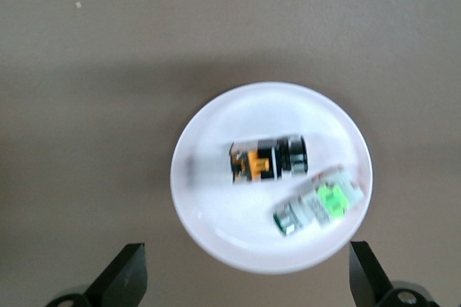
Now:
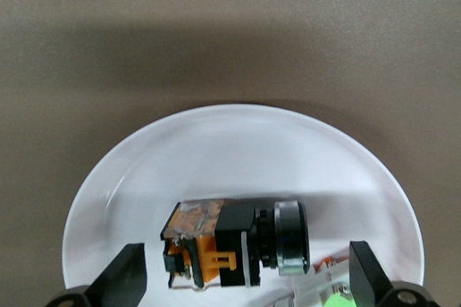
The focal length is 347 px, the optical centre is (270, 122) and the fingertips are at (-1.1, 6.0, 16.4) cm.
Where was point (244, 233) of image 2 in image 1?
[273, 147]
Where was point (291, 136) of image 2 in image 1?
[296, 100]
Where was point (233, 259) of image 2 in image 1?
[267, 163]
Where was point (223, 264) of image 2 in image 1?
[262, 168]
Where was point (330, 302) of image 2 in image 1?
[320, 190]
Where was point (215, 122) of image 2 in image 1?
[252, 94]
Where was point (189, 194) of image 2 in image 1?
[239, 137]
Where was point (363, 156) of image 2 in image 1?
[335, 111]
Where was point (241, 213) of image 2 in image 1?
[270, 140]
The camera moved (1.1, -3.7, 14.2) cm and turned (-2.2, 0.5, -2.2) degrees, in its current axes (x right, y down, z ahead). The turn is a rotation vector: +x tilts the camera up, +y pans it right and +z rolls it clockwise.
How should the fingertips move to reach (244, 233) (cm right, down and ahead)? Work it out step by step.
Same point in image 1: (273, 147)
Lens distortion: small
With the camera's turn undone = (273, 147) rotated by (2.2, -0.5, 2.2) degrees = (269, 134)
Shift in y = 134 - 233 = -99 px
Pixels from centre = 134 - 122 = 12 px
Depth = (focal length * move down - pixels from centre * move ahead) / shift = (347 * (-3.7) - 12 * 14.2) / (-99) = (-1283.9 - 170.4) / (-99) = -1454.3 / (-99) = 14.7 cm
Right of the camera = (x - centre x) * depth / focal length = (244 - 270) * 14.7 / 347 = -1.1 cm
Down from the camera = (y - centre y) * depth / focal length = (233 - 122) * 14.7 / 347 = 4.7 cm
Offset = (right, down, depth) - fingertips = (-1.1, 4.7, 14.7) - (-1.1, 6.0, 16.4) = (0.0, -1.3, -1.7) cm
Between the fingers? maybe
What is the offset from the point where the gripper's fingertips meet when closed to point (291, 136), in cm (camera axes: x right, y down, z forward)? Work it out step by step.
Same point in image 1: (296, 100)
Lens distortion: small
With the camera's turn undone = (296, 100) rotated by (2.2, -0.5, 2.2) degrees = (294, 88)
Shift in y = 88 - 136 = -48 px
Pixels from centre = 88 - 122 = -34 px
Depth = (focal length * move down - pixels from centre * move ahead) / shift = (347 * (-3.7) - (-34) * 14.2) / (-48) = (-1283.9 - (-482.8)) / (-48) = -801.1 / (-48) = 16.7 cm
Right of the camera = (x - centre x) * depth / focal length = (291 - 270) * 16.7 / 347 = 1.0 cm
Down from the camera = (y - centre y) * depth / focal length = (136 - 122) * 16.7 / 347 = 0.7 cm
Offset = (right, down, depth) - fingertips = (1.0, 0.7, 16.7) - (-1.1, 6.0, 16.4) = (2.1, -5.3, 0.3) cm
Between the fingers? no
